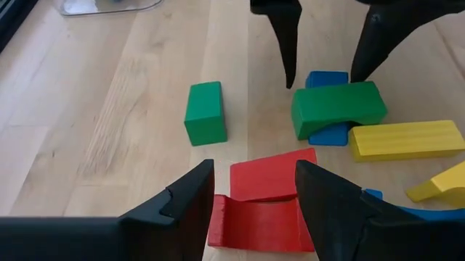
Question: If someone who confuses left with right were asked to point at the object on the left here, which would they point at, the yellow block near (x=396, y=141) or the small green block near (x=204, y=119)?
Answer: the yellow block

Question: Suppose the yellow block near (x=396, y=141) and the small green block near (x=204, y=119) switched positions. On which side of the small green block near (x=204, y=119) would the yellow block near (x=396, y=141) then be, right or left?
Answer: left

